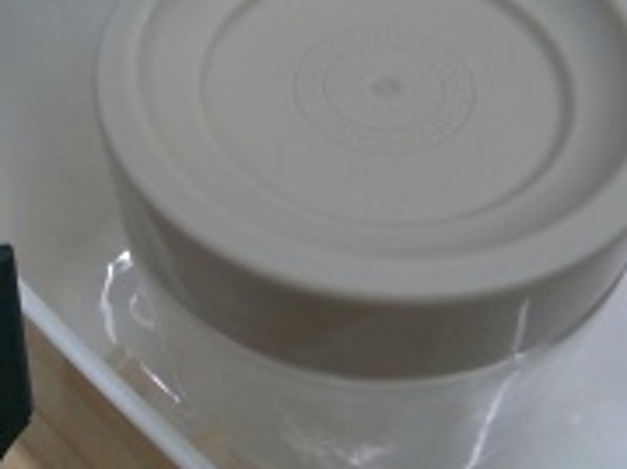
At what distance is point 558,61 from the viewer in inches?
4.14

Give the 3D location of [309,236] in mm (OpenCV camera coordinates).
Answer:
(0, 0, 88)

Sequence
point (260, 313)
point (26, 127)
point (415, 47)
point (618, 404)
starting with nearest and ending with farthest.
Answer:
point (260, 313), point (415, 47), point (26, 127), point (618, 404)

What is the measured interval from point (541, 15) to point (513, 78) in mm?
12

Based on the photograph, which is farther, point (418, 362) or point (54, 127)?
point (54, 127)

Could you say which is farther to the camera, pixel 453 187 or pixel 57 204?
pixel 57 204

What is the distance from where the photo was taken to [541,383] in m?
0.168

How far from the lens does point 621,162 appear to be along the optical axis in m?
0.091

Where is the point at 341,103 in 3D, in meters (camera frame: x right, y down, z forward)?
(0.004, -0.018, 0.103)

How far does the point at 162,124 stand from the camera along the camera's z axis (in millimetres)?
97

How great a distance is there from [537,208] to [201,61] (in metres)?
0.049

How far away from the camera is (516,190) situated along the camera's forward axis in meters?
0.094

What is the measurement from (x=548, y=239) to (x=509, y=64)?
3.3 cm

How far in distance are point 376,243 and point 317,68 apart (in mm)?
31

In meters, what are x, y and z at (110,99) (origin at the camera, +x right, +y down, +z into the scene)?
(-0.026, -0.017, 0.097)

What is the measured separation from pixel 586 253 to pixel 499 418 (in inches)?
3.45

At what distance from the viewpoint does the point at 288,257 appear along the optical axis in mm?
83

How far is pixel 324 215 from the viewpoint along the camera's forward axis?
3.57 inches

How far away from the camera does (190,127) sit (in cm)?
9.7

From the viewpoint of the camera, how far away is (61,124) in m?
0.152

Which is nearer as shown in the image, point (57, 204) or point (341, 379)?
point (341, 379)

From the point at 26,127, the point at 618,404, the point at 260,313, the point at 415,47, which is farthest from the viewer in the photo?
the point at 618,404

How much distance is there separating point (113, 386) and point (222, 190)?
41 mm
